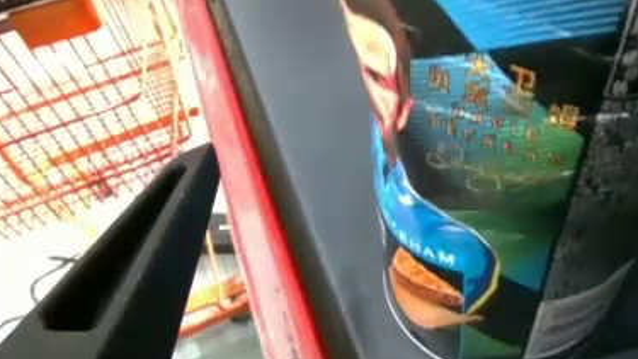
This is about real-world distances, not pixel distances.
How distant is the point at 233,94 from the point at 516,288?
17.3 cm

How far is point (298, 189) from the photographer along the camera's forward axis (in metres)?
0.21

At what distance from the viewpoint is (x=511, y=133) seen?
79 mm

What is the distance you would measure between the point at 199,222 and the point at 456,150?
54mm

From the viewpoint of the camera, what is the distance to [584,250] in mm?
99

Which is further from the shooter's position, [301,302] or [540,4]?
[301,302]

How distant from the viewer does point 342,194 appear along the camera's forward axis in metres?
0.20

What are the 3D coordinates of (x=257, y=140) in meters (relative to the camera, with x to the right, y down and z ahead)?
(-0.024, -0.016, 0.236)

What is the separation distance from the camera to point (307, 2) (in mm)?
281

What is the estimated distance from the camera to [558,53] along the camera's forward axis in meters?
0.07

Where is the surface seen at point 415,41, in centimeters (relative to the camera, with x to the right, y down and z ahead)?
(1.4, -1.9, 7.7)

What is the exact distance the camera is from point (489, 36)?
6.9 centimetres

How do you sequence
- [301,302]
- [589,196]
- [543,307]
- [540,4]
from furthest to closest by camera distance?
[301,302], [543,307], [589,196], [540,4]

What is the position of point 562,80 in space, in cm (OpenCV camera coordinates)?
(3.2, -1.3, 6.9)

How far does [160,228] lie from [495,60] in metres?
0.06

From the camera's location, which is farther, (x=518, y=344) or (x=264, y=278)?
(x=264, y=278)

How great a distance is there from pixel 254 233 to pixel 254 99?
72mm

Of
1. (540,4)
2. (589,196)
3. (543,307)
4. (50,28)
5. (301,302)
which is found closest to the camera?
(540,4)

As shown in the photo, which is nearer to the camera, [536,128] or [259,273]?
[536,128]

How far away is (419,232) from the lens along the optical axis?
0.11m

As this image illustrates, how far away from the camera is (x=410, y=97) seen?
0.09 m

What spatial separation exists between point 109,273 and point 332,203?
0.12m

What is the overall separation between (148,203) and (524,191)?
0.218 ft
